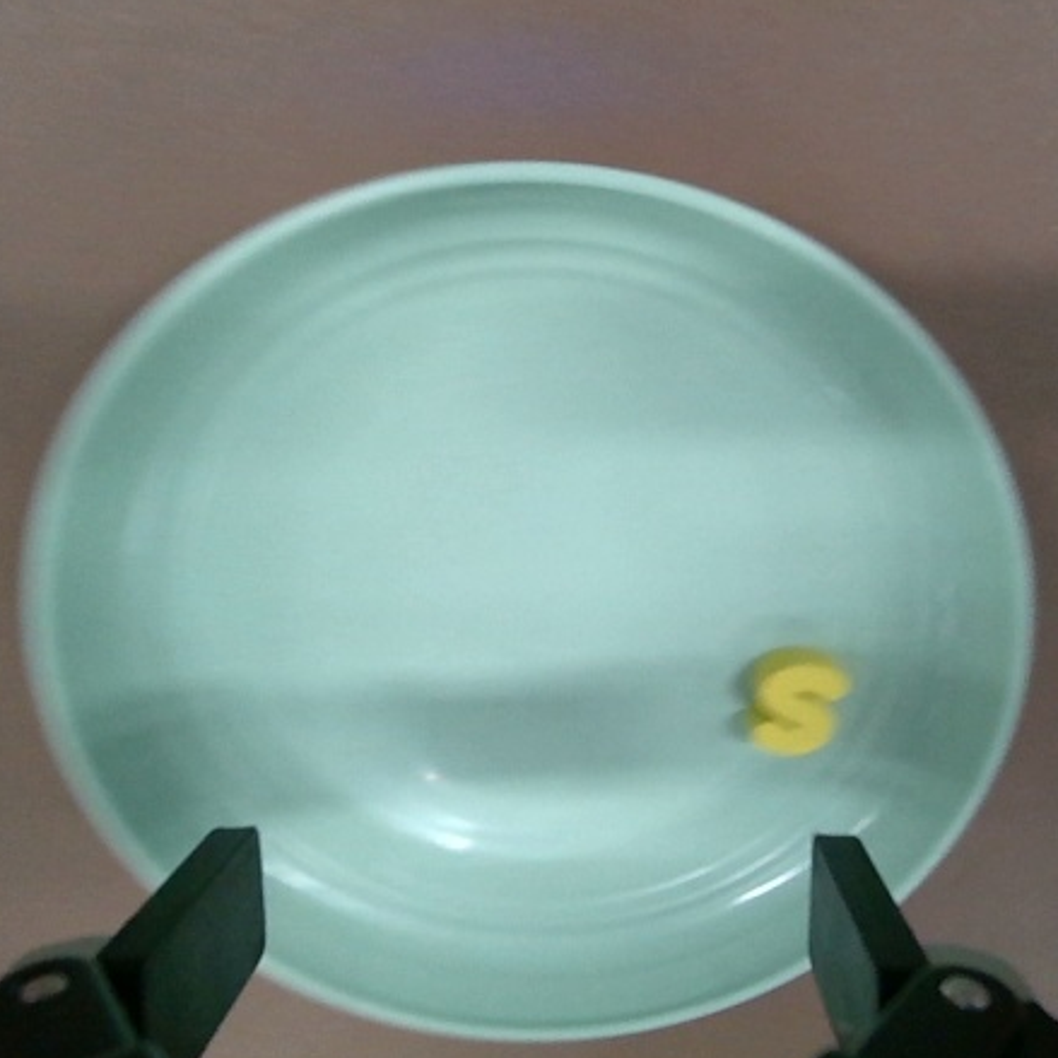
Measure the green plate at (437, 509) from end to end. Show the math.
True size ≈ 19.5 cm
Endpoints: (25, 601), (1030, 601)
Apparent size = 1030 − 25 = 1005 px
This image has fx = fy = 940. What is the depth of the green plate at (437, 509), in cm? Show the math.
Depth = focal length × true size / apparent size = 940 × 19.5 / 1005 = 18.2 cm
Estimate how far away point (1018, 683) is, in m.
0.189
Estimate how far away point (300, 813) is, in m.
0.220
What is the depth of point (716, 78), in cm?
17.1
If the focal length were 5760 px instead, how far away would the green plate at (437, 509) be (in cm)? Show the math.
Depth = focal length × true size / apparent size = 5760 × 19.5 / 1005 = 111.8 cm
